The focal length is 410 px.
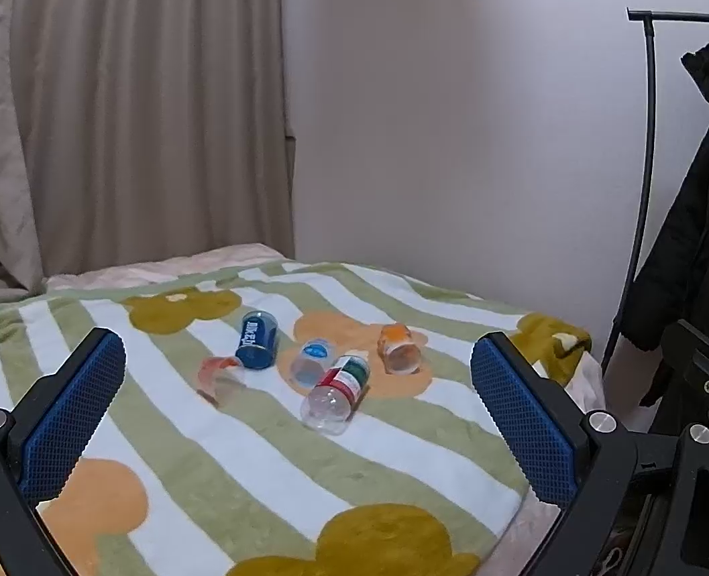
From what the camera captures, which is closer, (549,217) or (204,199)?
(549,217)

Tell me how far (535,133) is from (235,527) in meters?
0.920

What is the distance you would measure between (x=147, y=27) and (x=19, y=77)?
388mm

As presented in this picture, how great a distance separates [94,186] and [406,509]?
1.059 m

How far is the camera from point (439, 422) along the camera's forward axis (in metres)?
0.563

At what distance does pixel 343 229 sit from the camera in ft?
4.141

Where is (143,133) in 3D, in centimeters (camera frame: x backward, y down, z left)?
(-96.9, -41.5, 57.7)

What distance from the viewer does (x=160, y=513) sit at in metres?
0.371

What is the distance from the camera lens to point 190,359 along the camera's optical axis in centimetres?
69.9

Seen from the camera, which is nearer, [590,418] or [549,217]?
[590,418]

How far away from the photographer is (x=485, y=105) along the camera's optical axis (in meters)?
0.877

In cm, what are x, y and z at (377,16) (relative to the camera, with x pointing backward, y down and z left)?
(-93.7, -72.0, -8.5)

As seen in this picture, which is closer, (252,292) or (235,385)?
(235,385)

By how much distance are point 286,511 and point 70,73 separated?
43.09 inches

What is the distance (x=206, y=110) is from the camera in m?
1.067

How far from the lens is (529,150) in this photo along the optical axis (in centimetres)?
85.3

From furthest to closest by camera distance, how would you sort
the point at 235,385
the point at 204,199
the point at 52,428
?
the point at 204,199 → the point at 235,385 → the point at 52,428

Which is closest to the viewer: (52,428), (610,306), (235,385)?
(52,428)

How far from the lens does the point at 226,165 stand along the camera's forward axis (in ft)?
3.831

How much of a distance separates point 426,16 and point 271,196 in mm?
746

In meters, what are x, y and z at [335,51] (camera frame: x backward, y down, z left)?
(-1.055, -0.678, 0.039)

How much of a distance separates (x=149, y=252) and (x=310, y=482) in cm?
90.9

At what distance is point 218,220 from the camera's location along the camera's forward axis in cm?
121.7
